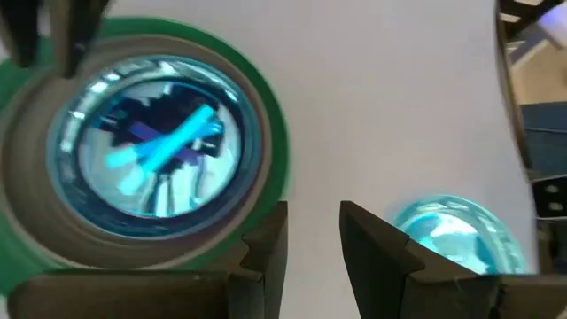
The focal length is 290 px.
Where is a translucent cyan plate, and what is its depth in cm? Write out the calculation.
Position in the image: (444, 221)
Edges: (410, 205), (525, 262)
Span in pixels = √((525 - 410)² + (262 - 205)²) = 128 px
Real span ≈ 13.7 cm
Depth = focal length · real span / span in pixels = 290 · 13.7 / 128 = 31.0 cm
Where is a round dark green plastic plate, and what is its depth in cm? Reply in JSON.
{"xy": [24, 262], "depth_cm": 19.1}
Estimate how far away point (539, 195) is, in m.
0.325
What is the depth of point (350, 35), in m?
0.341
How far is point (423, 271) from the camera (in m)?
0.057
